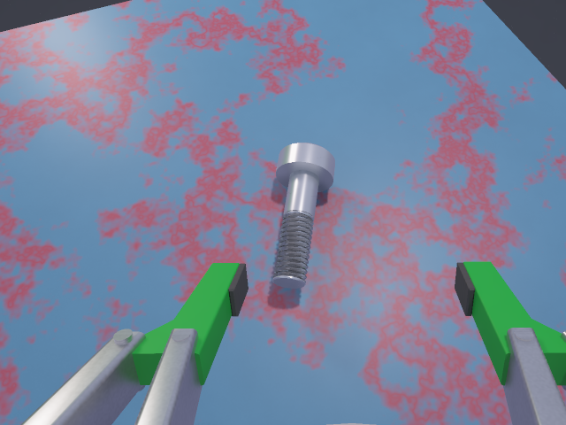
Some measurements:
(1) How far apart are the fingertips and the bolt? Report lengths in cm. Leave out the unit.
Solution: 12.0
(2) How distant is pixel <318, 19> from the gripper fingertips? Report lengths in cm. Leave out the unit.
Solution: 30.4
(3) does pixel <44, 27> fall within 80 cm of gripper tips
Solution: yes
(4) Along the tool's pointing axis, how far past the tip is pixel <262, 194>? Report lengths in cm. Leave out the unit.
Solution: 14.9
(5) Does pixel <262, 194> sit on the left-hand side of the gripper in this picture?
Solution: yes
